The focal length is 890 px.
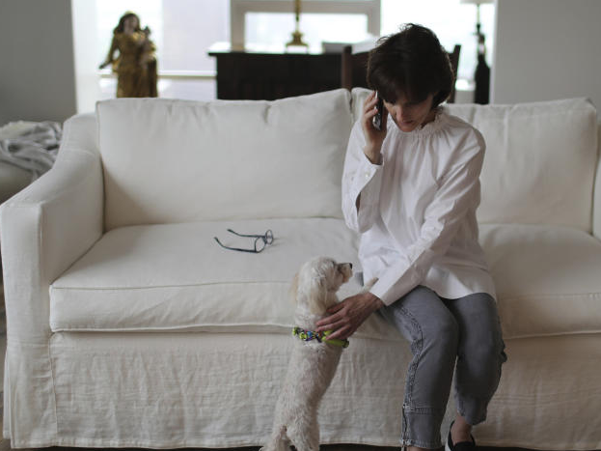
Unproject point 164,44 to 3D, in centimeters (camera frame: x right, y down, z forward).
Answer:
(-90, -120, 597)

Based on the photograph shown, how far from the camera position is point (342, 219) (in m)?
2.64

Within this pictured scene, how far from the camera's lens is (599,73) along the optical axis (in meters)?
3.31

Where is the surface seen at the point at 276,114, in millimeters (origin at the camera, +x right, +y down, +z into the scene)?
(-73, -335, 2702)

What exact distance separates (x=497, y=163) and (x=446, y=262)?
2.22 feet

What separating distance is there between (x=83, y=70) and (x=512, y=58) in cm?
282

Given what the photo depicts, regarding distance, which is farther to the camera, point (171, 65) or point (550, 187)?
point (171, 65)

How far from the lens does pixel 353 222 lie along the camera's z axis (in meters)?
2.09

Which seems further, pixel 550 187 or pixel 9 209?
pixel 550 187

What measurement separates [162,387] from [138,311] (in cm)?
21

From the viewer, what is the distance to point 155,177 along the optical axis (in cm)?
263

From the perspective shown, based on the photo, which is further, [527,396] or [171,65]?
[171,65]

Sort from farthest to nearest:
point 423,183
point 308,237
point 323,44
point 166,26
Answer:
point 166,26
point 323,44
point 308,237
point 423,183

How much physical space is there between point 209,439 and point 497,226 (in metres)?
1.02

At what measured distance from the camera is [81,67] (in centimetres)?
520

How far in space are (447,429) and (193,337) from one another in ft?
2.20

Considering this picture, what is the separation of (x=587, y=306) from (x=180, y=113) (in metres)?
1.31

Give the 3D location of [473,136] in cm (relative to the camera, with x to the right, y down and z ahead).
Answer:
(39, -20, 203)

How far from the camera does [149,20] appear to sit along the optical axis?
596cm

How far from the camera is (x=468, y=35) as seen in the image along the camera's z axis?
5529 millimetres

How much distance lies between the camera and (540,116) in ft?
8.68

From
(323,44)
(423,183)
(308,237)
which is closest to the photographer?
(423,183)

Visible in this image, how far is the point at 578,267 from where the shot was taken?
7.34ft
